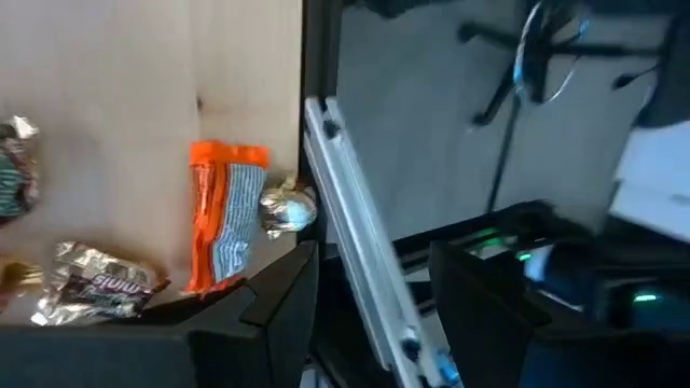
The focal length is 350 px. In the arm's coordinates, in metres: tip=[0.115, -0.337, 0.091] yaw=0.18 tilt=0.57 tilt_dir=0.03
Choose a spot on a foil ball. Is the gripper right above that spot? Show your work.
Foil ball: pixel (287, 207)
Where the gripper would land: (266, 168)
Offset right in the image ≈ 0.007 m
Offset up in the image ≈ -0.023 m
Image right, in the arm's axes = (cos(yaw), sin(yaw)) = (cos(0.18), sin(0.18)) = (0.984, 0.179)
Image up, in the arm's axes = (-sin(yaw), cos(yaw)) = (-0.179, 0.984)
Move = offset right × image right + offset up × image up = 0.007 × (0.984, 0.179) + (-0.023) × (-0.179, 0.984) = (0.011, -0.021) m
New position = tip + move = (0.115, -0.337) + (0.011, -0.021) = (0.126, -0.358) m
Distance to move = √(0.011² + (-0.021)²) = 0.024 m
Lined up (within 0.02 m)? 0.024 ≥ 0.02, so no
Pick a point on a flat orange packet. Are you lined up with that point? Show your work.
Flat orange packet: pixel (224, 216)
Where the gripper would land: (266, 168)
Offset right in the image ≈ -0.027 m
Offset up in the image ≈ -0.018 m
Image right, in the arm's axes = (cos(yaw), sin(yaw)) = (cos(0.18), sin(0.18)) = (0.984, 0.179)
Image up, in the arm's axes = (-sin(yaw), cos(yaw)) = (-0.179, 0.984)
Move = offset right × image right + offset up × image up = -0.027 × (0.984, 0.179) + (-0.018) × (-0.179, 0.984) = (-0.023, -0.023) m
New position = tip + move = (0.115, -0.337) + (-0.023, -0.023) = (0.092, -0.360) m
Distance to move = √((-0.023)² + (-0.023)²) = 0.033 m
Lined up (within 0.02 m)? 0.033 ≥ 0.02, so no
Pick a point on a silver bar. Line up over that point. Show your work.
Silver bar: pixel (97, 282)
Where the gripper would land: (266, 168)
Offset right in the image ≈ -0.086 m
Offset up in the image ≈ -0.037 m
Image right, in the arm's axes = (cos(yaw), sin(yaw)) = (cos(0.18), sin(0.18)) = (0.984, 0.179)
Image up, in the arm's axes = (-sin(yaw), cos(yaw)) = (-0.179, 0.984)
Move = offset right × image right + offset up × image up = -0.086 × (0.984, 0.179) + (-0.037) × (-0.179, 0.984) = (-0.078, -0.052) m
New position = tip + move = (0.115, -0.337) + (-0.078, -0.052) = (0.037, -0.389) m
Distance to move = √((-0.078)² + (-0.052)²) = 0.094 m
Lined up already (within 0.02 m)? 0.094 ≥ 0.02, so no
